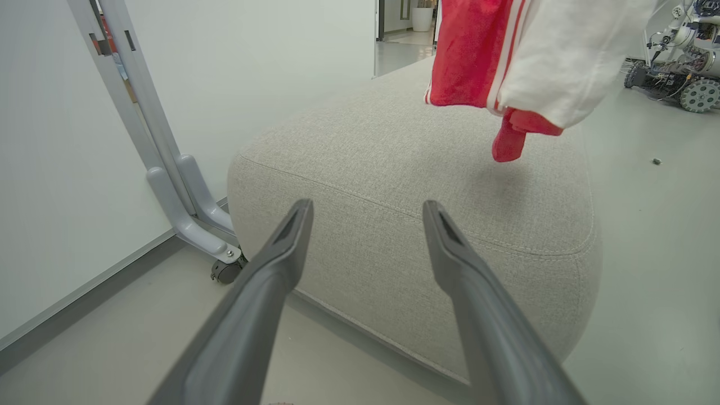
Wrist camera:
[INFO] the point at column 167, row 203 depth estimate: 61.4 cm.
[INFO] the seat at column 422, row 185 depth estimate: 32.2 cm.
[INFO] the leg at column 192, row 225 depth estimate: 64.9 cm.
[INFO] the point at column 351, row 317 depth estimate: 41.9 cm.
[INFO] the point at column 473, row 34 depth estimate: 22.9 cm.
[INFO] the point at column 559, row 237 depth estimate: 27.0 cm.
